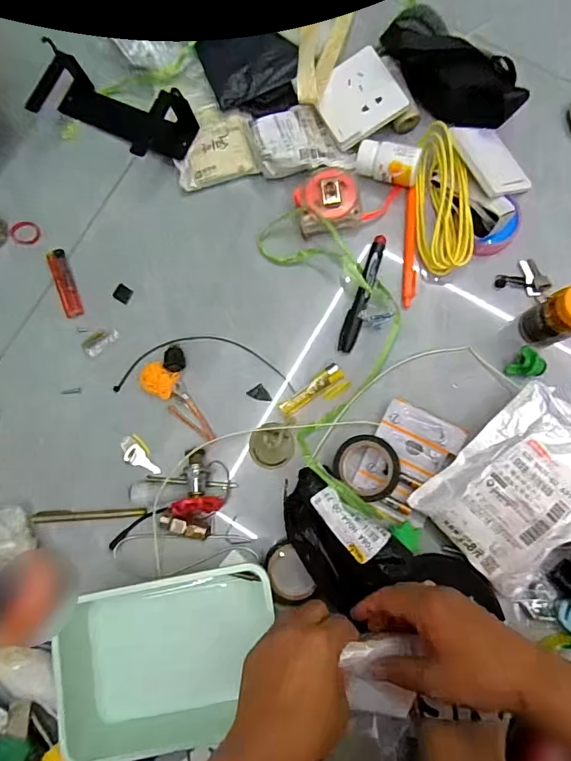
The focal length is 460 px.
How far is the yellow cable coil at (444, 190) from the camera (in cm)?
48.0
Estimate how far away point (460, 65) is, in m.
0.462
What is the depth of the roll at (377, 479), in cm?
45.5
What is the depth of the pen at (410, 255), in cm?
49.6
